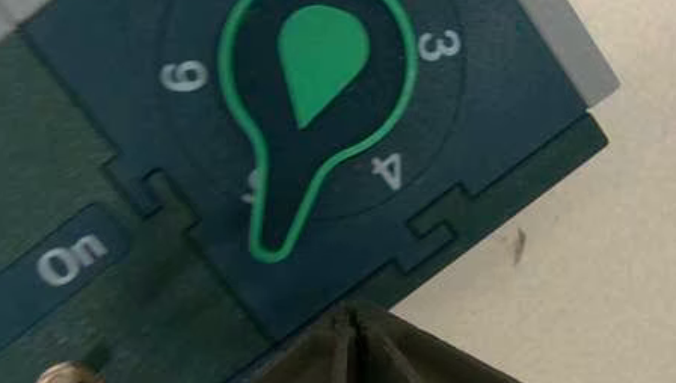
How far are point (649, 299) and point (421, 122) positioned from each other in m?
0.163

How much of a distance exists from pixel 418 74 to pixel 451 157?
0.072 ft

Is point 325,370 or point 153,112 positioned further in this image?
point 153,112

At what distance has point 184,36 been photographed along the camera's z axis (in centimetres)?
15.5

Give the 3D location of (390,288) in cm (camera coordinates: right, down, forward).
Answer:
(1.3, 2.5, 16.7)

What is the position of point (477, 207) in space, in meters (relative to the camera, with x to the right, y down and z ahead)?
(0.035, 0.004, 0.167)

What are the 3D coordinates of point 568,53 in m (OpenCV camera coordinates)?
(0.056, -0.034, 0.165)

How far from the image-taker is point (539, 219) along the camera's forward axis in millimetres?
260

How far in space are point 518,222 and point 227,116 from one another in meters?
0.144

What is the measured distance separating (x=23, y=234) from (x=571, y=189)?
19.8cm

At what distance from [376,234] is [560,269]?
128 mm

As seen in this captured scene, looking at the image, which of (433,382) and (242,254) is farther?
(242,254)

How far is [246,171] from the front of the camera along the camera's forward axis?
0.160 meters

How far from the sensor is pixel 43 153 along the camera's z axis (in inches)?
6.10

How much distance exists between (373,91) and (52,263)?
0.292ft

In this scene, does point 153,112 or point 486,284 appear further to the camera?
point 486,284

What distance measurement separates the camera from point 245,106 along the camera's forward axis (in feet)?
0.458

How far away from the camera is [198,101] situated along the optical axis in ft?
0.515

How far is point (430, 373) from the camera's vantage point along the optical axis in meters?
0.098

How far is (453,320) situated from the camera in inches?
10.32

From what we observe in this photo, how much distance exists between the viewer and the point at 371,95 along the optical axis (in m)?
0.141

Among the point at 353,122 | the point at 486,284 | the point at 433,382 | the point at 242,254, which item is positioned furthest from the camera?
the point at 486,284

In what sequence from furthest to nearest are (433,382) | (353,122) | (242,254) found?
(242,254) → (353,122) → (433,382)
